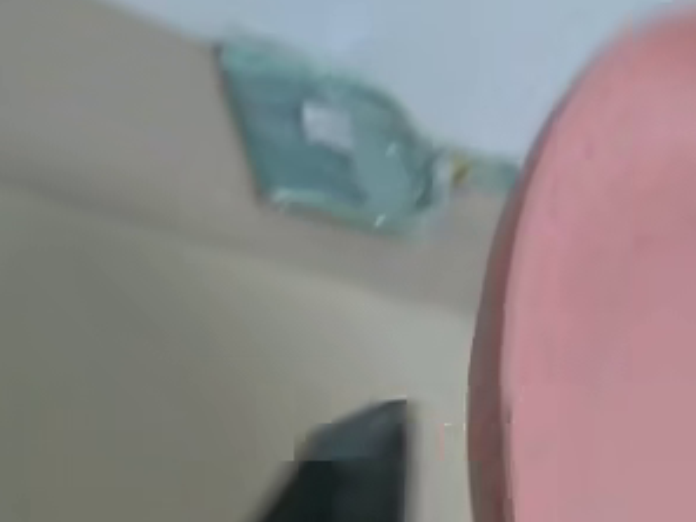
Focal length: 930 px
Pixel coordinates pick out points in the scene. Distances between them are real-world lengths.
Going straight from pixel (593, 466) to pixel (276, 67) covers 0.488 m.
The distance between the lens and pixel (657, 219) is 0.205 m.
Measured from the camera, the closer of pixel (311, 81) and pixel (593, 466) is pixel (593, 466).
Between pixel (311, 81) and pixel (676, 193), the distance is 0.439 m.
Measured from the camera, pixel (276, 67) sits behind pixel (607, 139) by 0.432 m.
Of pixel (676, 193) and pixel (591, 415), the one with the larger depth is pixel (676, 193).
